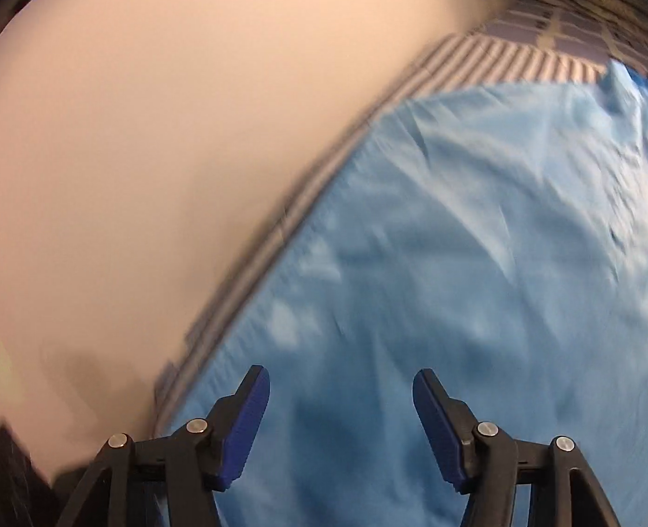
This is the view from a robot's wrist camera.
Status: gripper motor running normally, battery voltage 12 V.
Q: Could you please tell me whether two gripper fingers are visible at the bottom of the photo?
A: Yes, two gripper fingers are visible there.
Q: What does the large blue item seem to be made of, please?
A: It seems to be made of thin, smooth fabric.
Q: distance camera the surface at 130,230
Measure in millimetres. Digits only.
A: 219
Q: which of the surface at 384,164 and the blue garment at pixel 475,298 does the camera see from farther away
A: surface at 384,164
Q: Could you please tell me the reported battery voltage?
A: 12 V
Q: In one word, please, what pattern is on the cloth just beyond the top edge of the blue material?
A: Striped
